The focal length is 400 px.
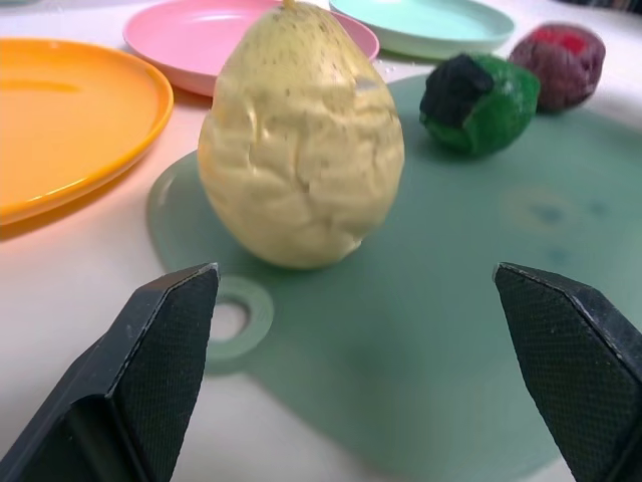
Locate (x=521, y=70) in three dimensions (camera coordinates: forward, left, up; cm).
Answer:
(21.0, -10.7, 9.3)

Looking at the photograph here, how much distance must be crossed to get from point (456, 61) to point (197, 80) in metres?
0.157

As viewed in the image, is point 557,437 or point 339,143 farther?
point 339,143

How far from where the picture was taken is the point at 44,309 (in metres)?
0.141

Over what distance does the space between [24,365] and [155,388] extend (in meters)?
0.091

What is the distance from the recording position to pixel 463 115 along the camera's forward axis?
0.210 meters

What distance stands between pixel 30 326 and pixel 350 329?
112mm

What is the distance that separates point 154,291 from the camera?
7.6 centimetres

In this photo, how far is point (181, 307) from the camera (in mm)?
79

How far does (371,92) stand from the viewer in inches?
4.83

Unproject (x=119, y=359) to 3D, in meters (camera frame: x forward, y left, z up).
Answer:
(0.061, 0.031, -0.018)

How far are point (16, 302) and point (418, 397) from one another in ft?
0.479

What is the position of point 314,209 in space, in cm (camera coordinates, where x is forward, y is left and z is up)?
(12.4, 0.2, 1.1)

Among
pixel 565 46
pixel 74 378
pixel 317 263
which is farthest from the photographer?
pixel 565 46

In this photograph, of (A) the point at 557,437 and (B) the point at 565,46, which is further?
(B) the point at 565,46

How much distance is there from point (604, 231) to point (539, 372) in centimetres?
15.4

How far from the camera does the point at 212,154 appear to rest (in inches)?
5.03

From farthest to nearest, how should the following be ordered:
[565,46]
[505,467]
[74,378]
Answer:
[565,46] → [505,467] → [74,378]

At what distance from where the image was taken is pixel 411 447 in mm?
115

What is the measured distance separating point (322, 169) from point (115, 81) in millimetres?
214

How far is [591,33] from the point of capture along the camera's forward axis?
0.886ft

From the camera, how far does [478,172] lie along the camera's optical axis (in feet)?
0.744

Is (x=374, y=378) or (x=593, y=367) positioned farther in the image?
(x=374, y=378)
